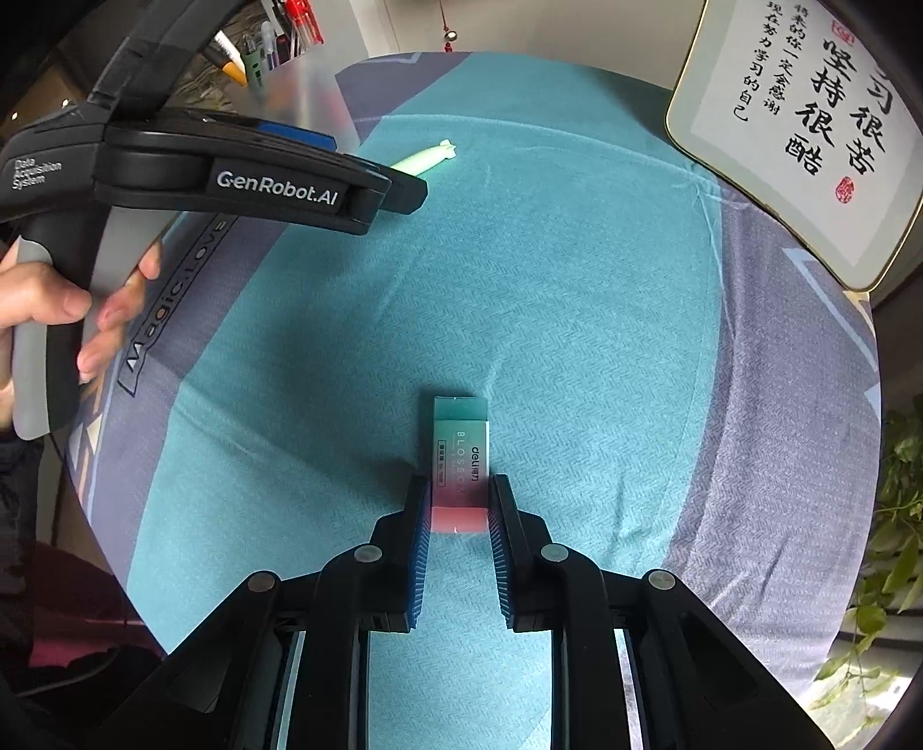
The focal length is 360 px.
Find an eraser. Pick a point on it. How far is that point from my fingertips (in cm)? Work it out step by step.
Where the fingertips would meet: at (461, 492), depth ≈ 12.9 cm
Eraser: at (460, 420), depth ≈ 12.7 cm
Forward = object depth - fingertip depth = 12.7 - 12.9 = -0.2 cm
Right of the fingertips ≈ -0.1 cm
Down from the fingertips ≈ -2.7 cm
Straight-line distance = √(forward² + right² + down²) = √((-0.2)² + (-0.1)² + (-2.7)²) = 2.7 cm
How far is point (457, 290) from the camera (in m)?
0.16
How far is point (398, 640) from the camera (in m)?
0.11
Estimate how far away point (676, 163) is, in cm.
16.7
